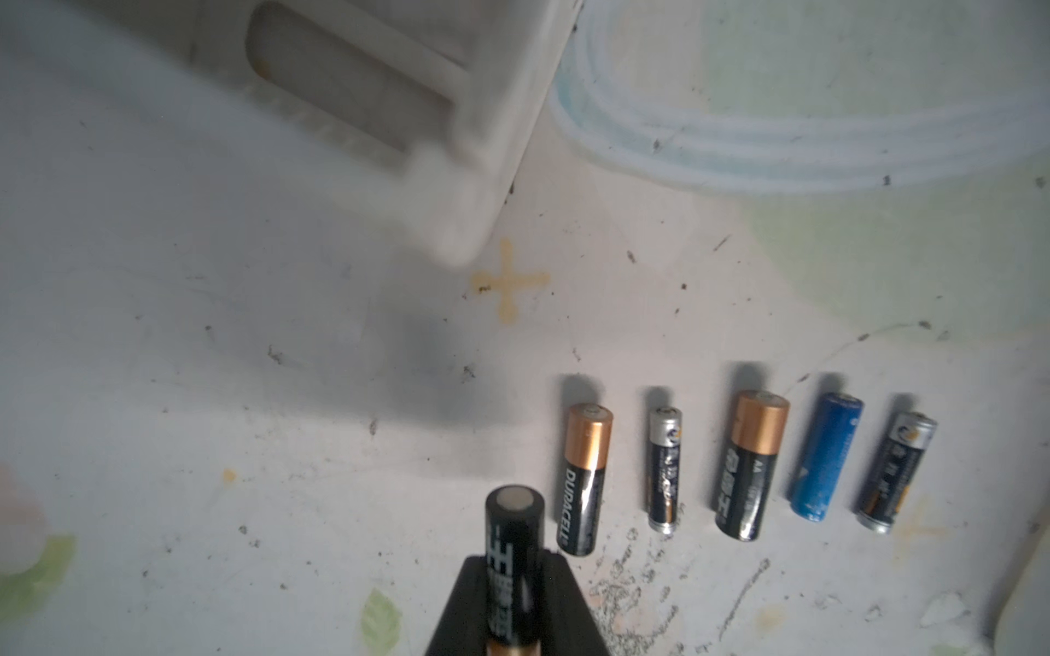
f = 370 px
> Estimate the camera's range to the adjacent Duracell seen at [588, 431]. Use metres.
Maybe 0.114 m.
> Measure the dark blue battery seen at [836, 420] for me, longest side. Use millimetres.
About 44 mm, I think.
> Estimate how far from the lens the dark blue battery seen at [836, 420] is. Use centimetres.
Looks like 12.2 cm.
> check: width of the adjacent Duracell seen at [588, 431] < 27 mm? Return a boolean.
True
